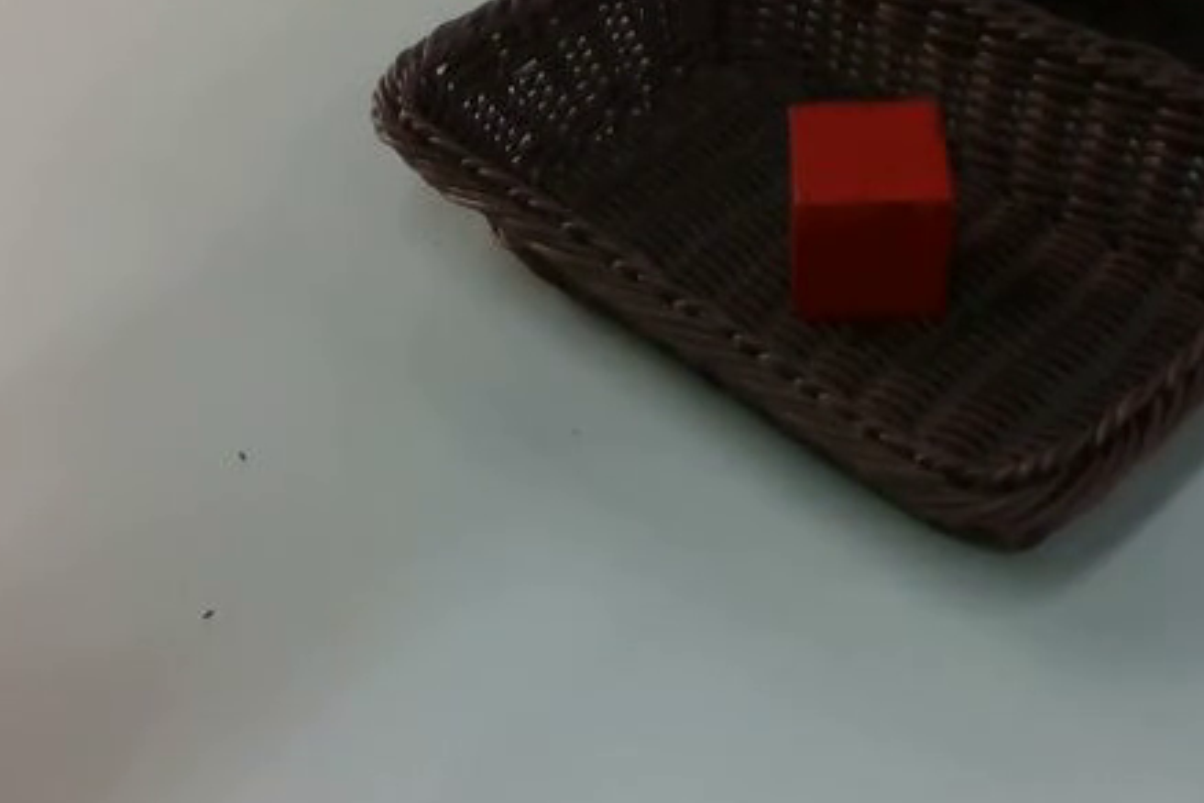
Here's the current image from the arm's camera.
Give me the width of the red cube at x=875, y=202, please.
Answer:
4.9 centimeters
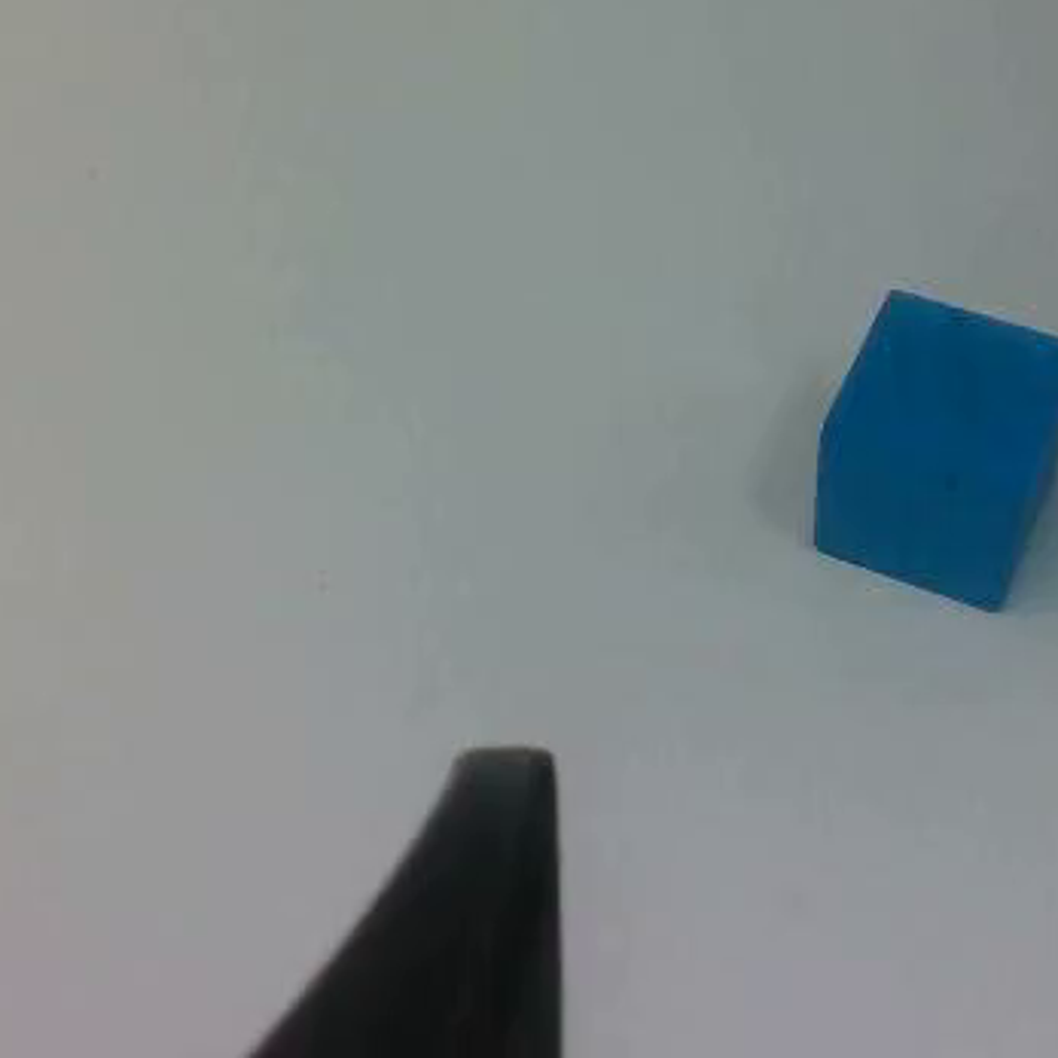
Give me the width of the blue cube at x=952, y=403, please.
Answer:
5.3 centimeters
